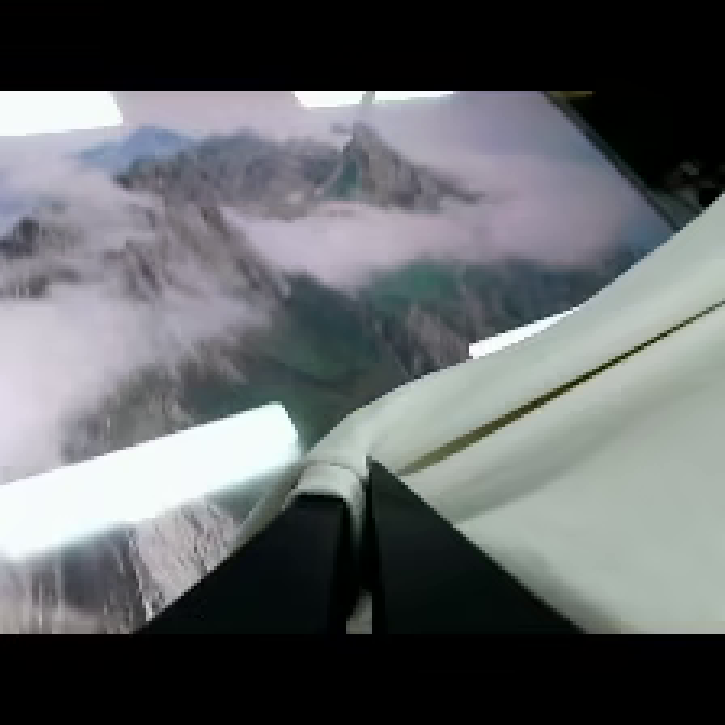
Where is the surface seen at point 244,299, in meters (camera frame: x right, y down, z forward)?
(-0.094, -0.076, 0.785)

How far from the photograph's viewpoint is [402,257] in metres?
0.892

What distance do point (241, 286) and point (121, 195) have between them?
0.159 m

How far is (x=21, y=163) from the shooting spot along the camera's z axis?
785 millimetres

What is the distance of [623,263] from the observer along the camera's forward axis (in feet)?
3.348

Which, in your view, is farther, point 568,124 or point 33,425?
point 568,124

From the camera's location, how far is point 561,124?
1.154 meters

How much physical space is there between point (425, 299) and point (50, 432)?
1.391 feet

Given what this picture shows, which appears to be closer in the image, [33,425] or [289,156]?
[33,425]

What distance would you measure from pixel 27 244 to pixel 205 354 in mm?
199

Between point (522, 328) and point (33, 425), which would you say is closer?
point (33, 425)

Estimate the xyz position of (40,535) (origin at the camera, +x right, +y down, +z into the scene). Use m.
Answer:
(-0.227, 0.123, 0.592)

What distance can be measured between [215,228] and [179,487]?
0.996 ft

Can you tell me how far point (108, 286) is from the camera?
2.431 ft

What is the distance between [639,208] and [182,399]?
0.740m

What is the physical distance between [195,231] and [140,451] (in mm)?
265

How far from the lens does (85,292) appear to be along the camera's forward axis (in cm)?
72.8

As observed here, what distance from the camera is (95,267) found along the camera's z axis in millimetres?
747

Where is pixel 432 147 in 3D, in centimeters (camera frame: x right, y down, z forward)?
(12.4, -29.9, 102.1)

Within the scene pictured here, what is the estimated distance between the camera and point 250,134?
0.921m

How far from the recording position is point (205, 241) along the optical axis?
810 mm
